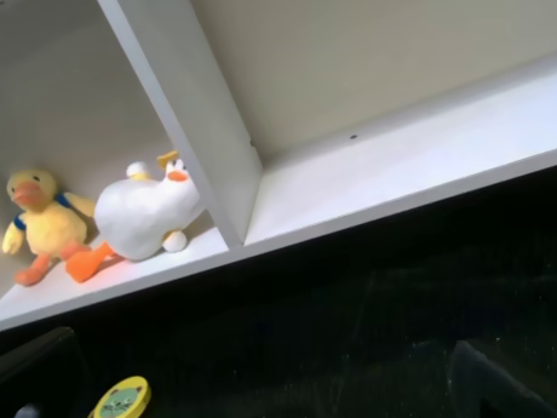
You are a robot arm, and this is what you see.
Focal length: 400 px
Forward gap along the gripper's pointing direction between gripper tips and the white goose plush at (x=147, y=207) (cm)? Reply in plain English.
The axial distance from the jaws to the white goose plush at (x=147, y=207) is 23.9 centimeters.

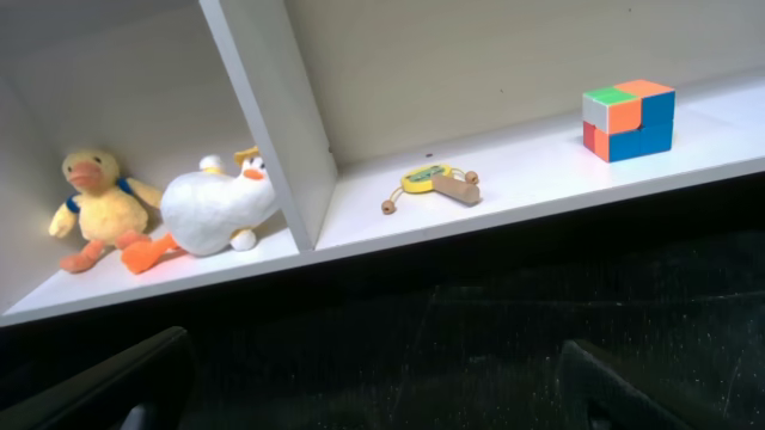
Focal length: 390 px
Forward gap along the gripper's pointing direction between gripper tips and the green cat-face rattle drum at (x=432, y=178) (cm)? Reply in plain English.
The axial distance from the jaws to the green cat-face rattle drum at (x=432, y=178) is 26.6 centimeters.

